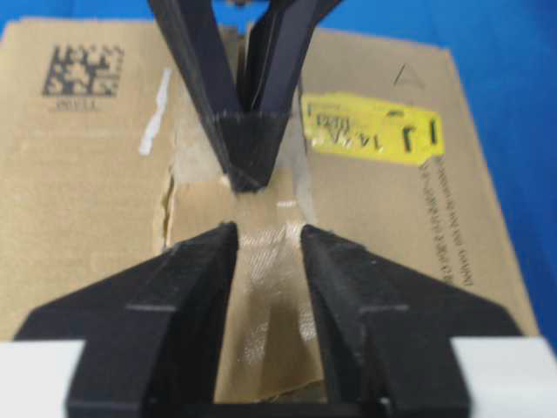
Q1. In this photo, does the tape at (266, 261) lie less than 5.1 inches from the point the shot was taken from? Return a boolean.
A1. False

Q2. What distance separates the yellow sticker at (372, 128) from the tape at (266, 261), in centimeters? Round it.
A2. About 8 centimeters apart.

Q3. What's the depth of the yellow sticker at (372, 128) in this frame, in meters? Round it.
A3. It's 0.23 meters away.

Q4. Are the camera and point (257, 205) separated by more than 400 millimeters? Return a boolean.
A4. False

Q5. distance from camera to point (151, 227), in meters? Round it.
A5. The depth is 0.19 meters.

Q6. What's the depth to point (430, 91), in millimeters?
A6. I'd say 251 millimeters.

